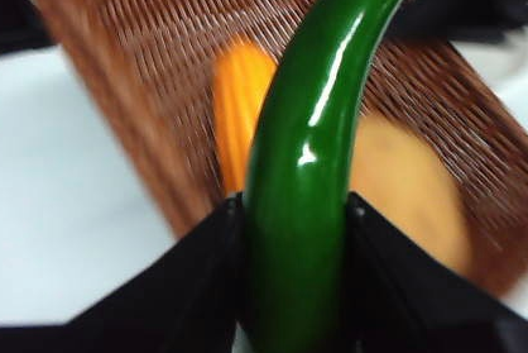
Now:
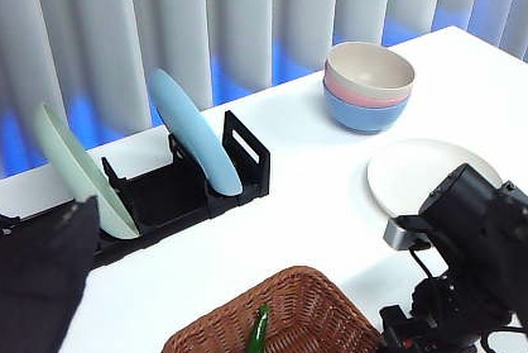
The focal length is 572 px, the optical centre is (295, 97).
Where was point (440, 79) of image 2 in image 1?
out of view
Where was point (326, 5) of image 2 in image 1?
out of view
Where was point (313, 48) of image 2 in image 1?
out of view
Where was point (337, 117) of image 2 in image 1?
out of view
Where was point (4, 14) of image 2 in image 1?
out of view
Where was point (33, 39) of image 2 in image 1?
out of view
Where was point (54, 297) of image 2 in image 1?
on the gripper
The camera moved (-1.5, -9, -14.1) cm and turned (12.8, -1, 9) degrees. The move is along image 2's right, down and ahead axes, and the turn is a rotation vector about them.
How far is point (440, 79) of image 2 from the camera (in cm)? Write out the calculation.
Match in image 1: out of view, so can't triangulate
Depth ≈ 115.6 cm
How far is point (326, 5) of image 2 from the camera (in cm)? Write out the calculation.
Match in image 1: out of view, so can't triangulate
Depth ≈ 106.9 cm
